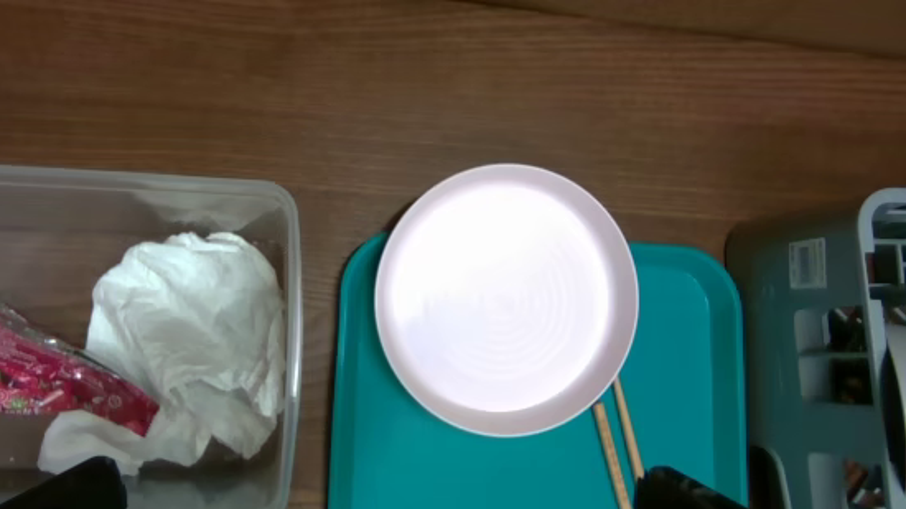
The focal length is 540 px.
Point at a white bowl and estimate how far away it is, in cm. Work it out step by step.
Location: (506, 274)
Endpoints: (507, 165), (507, 435)
Apparent span = 435 - 165 = 270 px
True span ~ 18.9 cm
Depth = focal length * true span / apparent span = 540 * 18.9 / 270 = 37.8 cm
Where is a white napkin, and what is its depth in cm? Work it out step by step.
Location: (188, 320)
Endpoints: (161, 244), (161, 458)
Apparent span = 458 - 244 = 214 px
True span ~ 13.8 cm
Depth = focal length * true span / apparent span = 540 * 13.8 / 214 = 34.8 cm
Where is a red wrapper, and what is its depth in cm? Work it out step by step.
Location: (20, 373)
Endpoints: (31, 413), (71, 346)
Apparent span = sqrt((71 - 31)**2 + (413 - 346)**2) = 78 px
True span ~ 4.6 cm
Depth = focal length * true span / apparent span = 540 * 4.6 / 78 = 31.8 cm
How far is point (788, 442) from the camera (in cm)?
37.7
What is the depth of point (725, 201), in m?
0.44
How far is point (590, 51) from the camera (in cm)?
44.1
